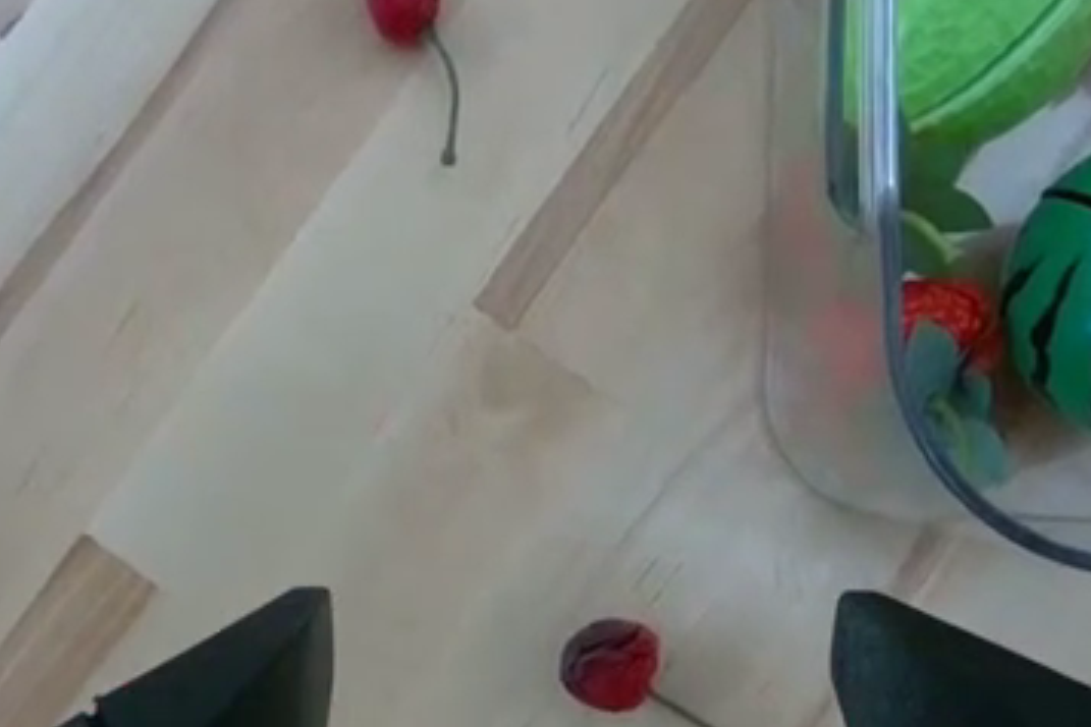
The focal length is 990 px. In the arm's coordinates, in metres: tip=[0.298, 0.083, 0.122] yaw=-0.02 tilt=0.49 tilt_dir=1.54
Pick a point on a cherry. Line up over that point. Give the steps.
Cherry: pixel (609, 664)
Where the gripper would land: (541, 618)
Error right in the picture ~ 0.014 m
Error up in the picture ~ -0.010 m
Picture right, in the arm's axes = (cos(yaw), sin(yaw)) = (cos(-0.02), sin(-0.02)) = (1.000, -0.020)
Picture up, in the arm's axes = (-sin(yaw), cos(yaw)) = (0.020, 1.000)
Move = error right * picture right + error up * picture up = 0.014 * (1.000, -0.020) + (-0.010) * (0.020, 1.000) = (0.014, -0.010) m
New position = tip + move = (0.298, 0.083) + (0.014, -0.010) = (0.312, 0.073) m
Distance to move = sqrt(0.014**2 + (-0.010)**2) = 0.017 m
Lined up to begin with (within 0.02 m)? 0.017 < 0.02, so yes
